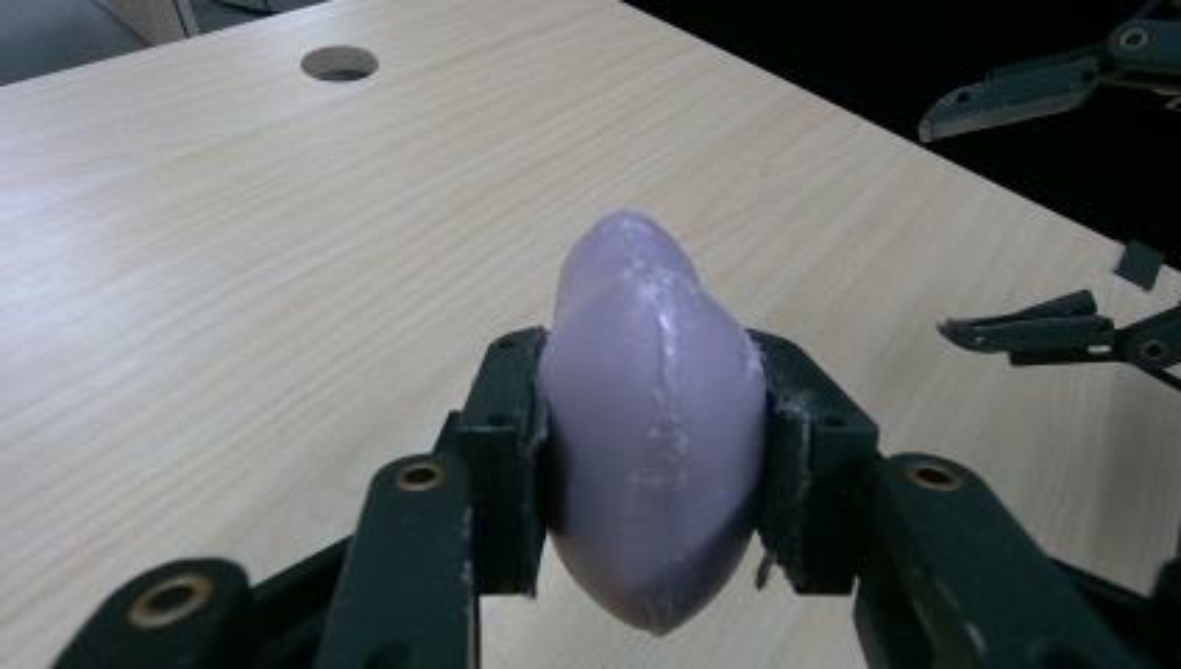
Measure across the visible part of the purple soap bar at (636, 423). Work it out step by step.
True span ≈ 2.8 cm
Endpoints: (552, 423), (761, 423)
Span in pixels = 761 - 552 = 209 px
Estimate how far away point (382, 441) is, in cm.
23.7
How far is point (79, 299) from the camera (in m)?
0.262
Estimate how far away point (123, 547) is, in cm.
19.9
